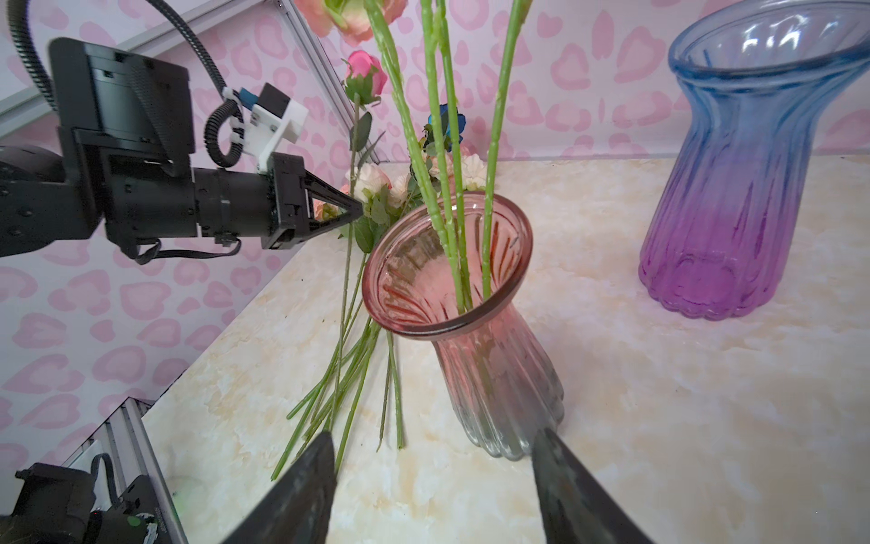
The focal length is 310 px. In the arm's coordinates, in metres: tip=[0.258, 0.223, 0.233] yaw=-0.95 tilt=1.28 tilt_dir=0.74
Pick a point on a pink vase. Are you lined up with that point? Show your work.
Pink vase: pixel (505, 391)
Where the gripper would land if it went straight down: (537, 539)
Gap right in the picture ≈ 0.011 m (measured in the arm's xy plane; from this camera angle, the point appears left of the landing spot)
Gap up in the picture ≈ 0.066 m
Picture right, in the arm's axes = (cos(yaw), sin(yaw)) = (cos(-0.95), sin(-0.95)) = (0.582, -0.813)
Picture up, in the arm's axes = (-sin(yaw), cos(yaw)) = (0.813, 0.582)
Move = gap right * picture right + gap up * picture up = 0.011 * (0.582, -0.813) + 0.066 * (0.813, 0.582) = (0.060, 0.029) m
Goal = tip + move = (0.258, 0.223) + (0.060, 0.029) = (0.318, 0.252) m
Length of the move = sqrt(0.060^2 + 0.029^2) = 0.067 m
Lined up (within 0.02 m)? 0.067 >= 0.02, so no
